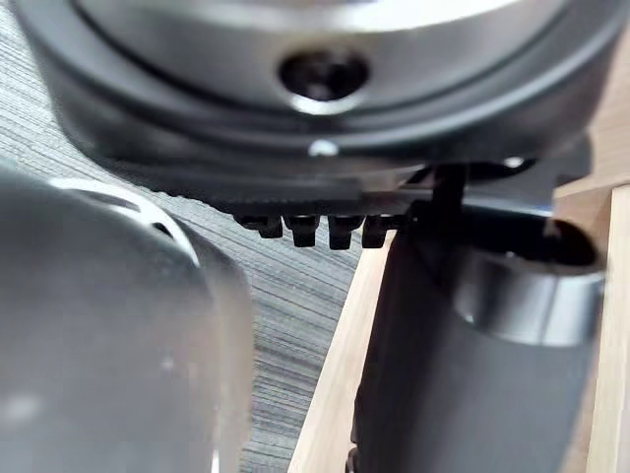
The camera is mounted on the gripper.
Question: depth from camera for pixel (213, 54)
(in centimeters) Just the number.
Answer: 4.2

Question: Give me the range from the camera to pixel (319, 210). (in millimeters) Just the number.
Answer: 95

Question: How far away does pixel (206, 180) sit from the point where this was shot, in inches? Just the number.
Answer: 2.4

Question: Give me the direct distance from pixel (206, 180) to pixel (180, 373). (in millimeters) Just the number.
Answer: 46

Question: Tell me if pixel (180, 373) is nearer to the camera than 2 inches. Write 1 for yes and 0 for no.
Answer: 0

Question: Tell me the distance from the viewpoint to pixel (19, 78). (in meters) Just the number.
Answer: 0.442

